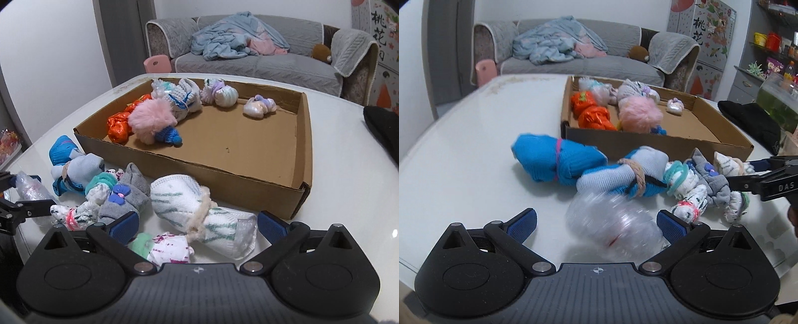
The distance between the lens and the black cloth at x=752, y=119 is 41 cm.
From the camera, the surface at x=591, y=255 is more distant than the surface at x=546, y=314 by 11 cm.
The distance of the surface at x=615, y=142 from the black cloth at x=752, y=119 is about 52 cm.
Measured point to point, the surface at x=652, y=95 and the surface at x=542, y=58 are 100 cm apart.
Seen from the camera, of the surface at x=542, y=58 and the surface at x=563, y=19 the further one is the surface at x=563, y=19.
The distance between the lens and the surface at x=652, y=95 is 36 cm.
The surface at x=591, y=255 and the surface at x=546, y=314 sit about 11 cm from each other.
